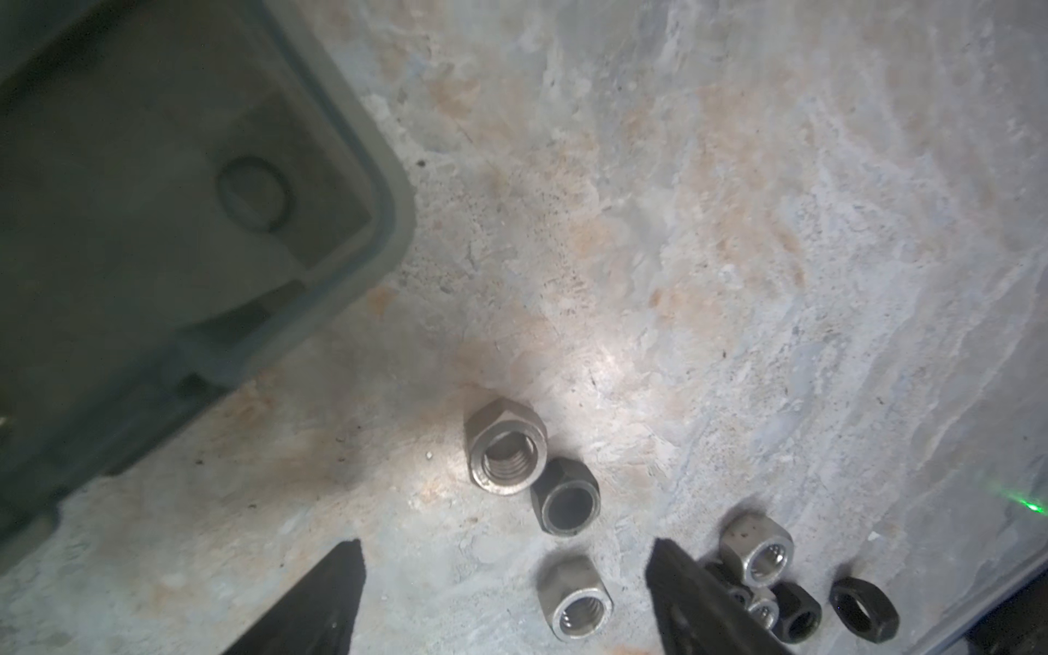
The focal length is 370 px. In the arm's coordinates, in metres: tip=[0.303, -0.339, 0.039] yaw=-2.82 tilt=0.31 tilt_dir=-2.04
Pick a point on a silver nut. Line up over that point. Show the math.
Silver nut: pixel (504, 428)
Going straight down, the gripper lands at: (483, 488)
Gap right in the picture ≈ 0.005 m
Gap up in the picture ≈ 0.022 m
Picture right, in the arm's axes = (cos(yaw), sin(yaw)) = (cos(-2.82), sin(-2.82)) = (-0.949, -0.316)
Picture up, in the arm's axes = (-sin(yaw), cos(yaw)) = (0.316, -0.949)
Move = gap right × picture right + gap up × picture up = 0.005 × (-0.949, -0.316) + 0.022 × (0.316, -0.949) = (0.002, -0.022) m
Target = tip + move = (0.303, -0.339) + (0.002, -0.022) = (0.305, -0.361) m
Distance to move = √(0.002² + (-0.022)²) = 0.022 m
Lined up already (within 0.02 m)? 0.022 ≥ 0.02, so no
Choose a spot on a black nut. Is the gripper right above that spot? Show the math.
Black nut: pixel (864, 608)
Going straight down, the gripper lands at: (483, 488)
Gap right in the picture ≈ 0.179 m
Gap up in the picture ≈ -0.082 m
Picture right, in the arm's axes = (cos(yaw), sin(yaw)) = (cos(-2.82), sin(-2.82)) = (-0.949, -0.316)
Picture up, in the arm's axes = (-sin(yaw), cos(yaw)) = (0.316, -0.949)
Move = gap right × picture right + gap up × picture up = 0.179 × (-0.949, -0.316) + (-0.082) × (0.316, -0.949) = (-0.196, 0.021) m
Target = tip + move = (0.303, -0.339) + (-0.196, 0.021) = (0.107, -0.318) m
Distance to move = √((-0.196)² + 0.021²) = 0.197 m
Lined up (within 0.02 m)? 0.197 ≥ 0.02, so no
